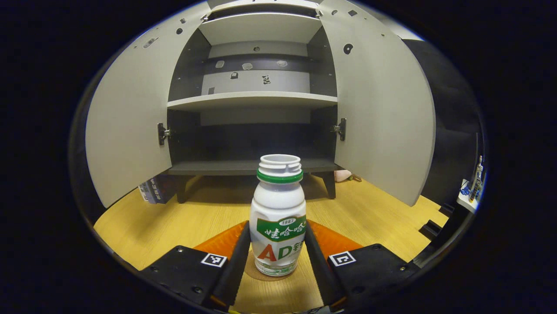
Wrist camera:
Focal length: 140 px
Q: How distant is the point at 212,88 from the white bottle @ 278,222?
A: Roughly 25.9 inches
Q: How much extra depth does the point at 216,120 have over the white bottle @ 278,222?
A: Roughly 16.7 inches
Q: What depth would a depth sensor at the camera report for the point at 331,195?
A: Roughly 15.4 inches
Q: So how far away from us is the point at 395,186 in this picture?
A: Roughly 6.3 inches
Q: Need depth of the point at 189,223 from the camera.
A: Roughly 10.3 inches
Q: Does the point at 365,172 sit beyond the 4 inches mark from the camera? True or false?
A: True
Q: Distance from the point at 189,223 to the point at 365,172?
A: Roughly 16.8 inches
Q: Where along the depth axis is the point at 310,178, counting from the camera?
A: Roughly 21.1 inches
